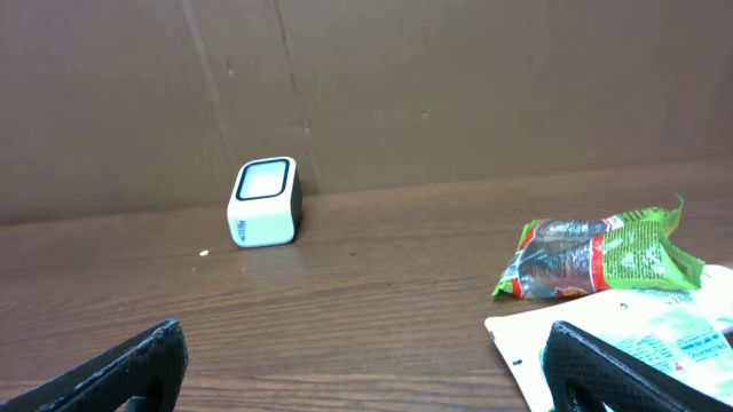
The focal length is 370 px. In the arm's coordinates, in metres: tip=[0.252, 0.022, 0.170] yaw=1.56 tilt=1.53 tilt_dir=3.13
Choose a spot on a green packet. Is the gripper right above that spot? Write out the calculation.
Green packet: pixel (578, 256)
Going straight down, the gripper lands: below the image
Error right in the image ~ 0.168 m
Error up in the image ~ 0.197 m
Image right, in the arm's axes = (cos(yaw), sin(yaw)) = (cos(1.56), sin(1.56)) = (0.011, 1.000)
Image up, in the arm's axes = (-sin(yaw), cos(yaw)) = (-1.000, 0.011)
Move = error right * image right + error up * image up = 0.168 * (0.011, 1.000) + 0.197 * (-1.000, 0.011) = (-0.195, 0.170) m
Goal = tip + move = (0.252, 0.022) + (-0.195, 0.170) = (0.057, 0.192) m
Distance to move = sqrt((-0.195)**2 + 0.170**2) = 0.259 m
Lined up (within 0.02 m)? 0.259 >= 0.02, so no
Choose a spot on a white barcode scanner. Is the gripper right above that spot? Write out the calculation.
White barcode scanner: pixel (266, 201)
Going straight down, the gripper lands: below the image
Error right in the image ~ -0.153 m
Error up in the image ~ 0.381 m
Image right, in the arm's axes = (cos(yaw), sin(yaw)) = (cos(1.56), sin(1.56)) = (0.011, 1.000)
Image up, in the arm's axes = (-sin(yaw), cos(yaw)) = (-1.000, 0.011)
Move = error right * image right + error up * image up = -0.153 * (0.011, 1.000) + 0.381 * (-1.000, 0.011) = (-0.383, -0.149) m
Goal = tip + move = (0.252, 0.022) + (-0.383, -0.149) = (-0.131, -0.127) m
Distance to move = sqrt((-0.383)**2 + (-0.149)**2) = 0.411 m
Lined up (within 0.02 m)? 0.411 >= 0.02, so no
